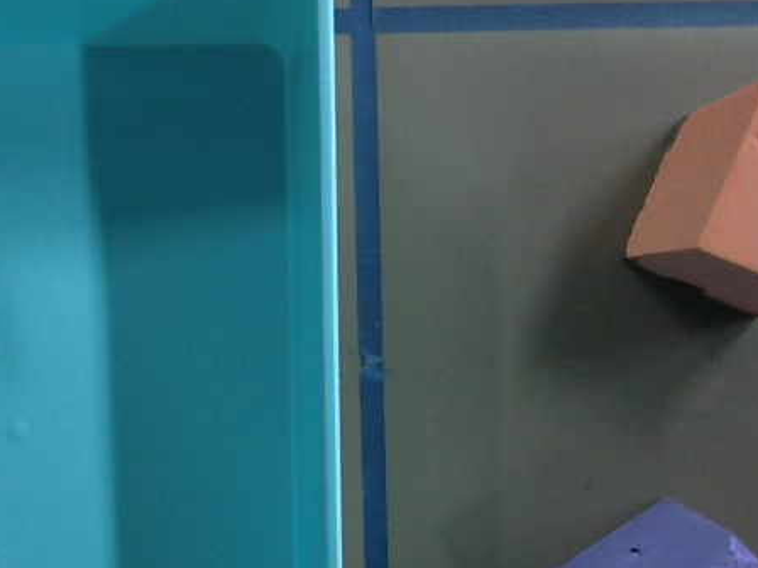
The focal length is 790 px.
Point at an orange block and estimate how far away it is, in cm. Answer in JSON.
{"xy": [736, 215], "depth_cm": 25.8}
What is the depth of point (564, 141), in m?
0.31
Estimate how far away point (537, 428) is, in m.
0.32
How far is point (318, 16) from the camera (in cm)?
20.9
